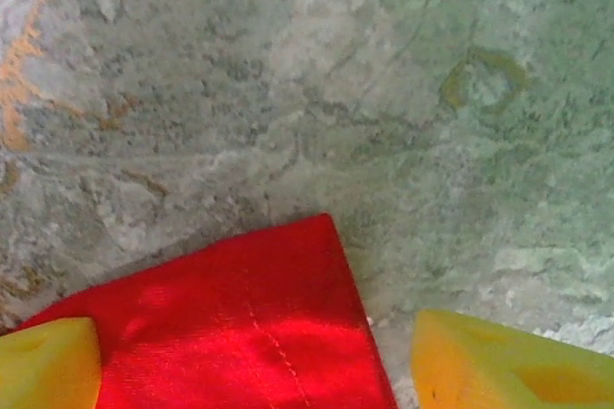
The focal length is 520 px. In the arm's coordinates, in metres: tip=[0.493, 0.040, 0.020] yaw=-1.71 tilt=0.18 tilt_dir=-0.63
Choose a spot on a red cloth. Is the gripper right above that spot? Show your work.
Red cloth: pixel (240, 353)
Where the gripper would land: (254, 333)
Offset right in the picture ~ -0.002 m
Offset up in the picture ~ -0.004 m
Picture right, in the arm's axes = (cos(yaw), sin(yaw)) = (cos(-1.71), sin(-1.71)) = (-0.139, -0.990)
Picture up, in the arm's axes = (-sin(yaw), cos(yaw)) = (0.990, -0.139)
Move = offset right * picture right + offset up * picture up = -0.002 * (-0.139, -0.990) + (-0.004) * (0.990, -0.139) = (-0.004, 0.003) m
Goal = tip + move = (0.493, 0.040) + (-0.004, 0.003) = (0.489, 0.043) m
Distance to move = sqrt((-0.004)**2 + 0.003**2) = 0.005 m
Lined up (within 0.02 m)? 0.005 < 0.02, so yes
